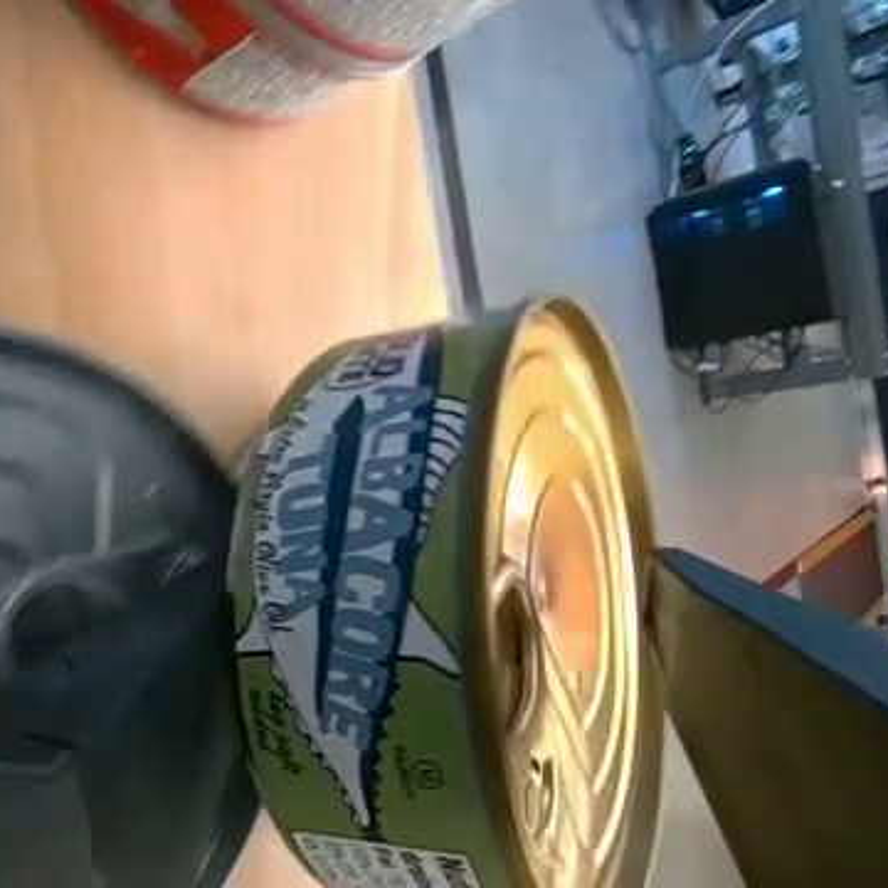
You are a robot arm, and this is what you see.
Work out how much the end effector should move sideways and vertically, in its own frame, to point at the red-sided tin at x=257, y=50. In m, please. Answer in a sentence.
The in-plane displacement from the gripper axis to the red-sided tin at x=257, y=50 amounts to 0.033 m to the left and 0.072 m up.
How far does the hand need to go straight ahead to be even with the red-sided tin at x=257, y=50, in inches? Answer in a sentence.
For the fingertips to be even with the red-sided tin at x=257, y=50, the arm must advance 2.4 in.
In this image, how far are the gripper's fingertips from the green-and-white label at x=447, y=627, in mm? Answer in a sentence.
The gap between the jaw tips and the green-and-white label at x=447, y=627 is about 32 mm.
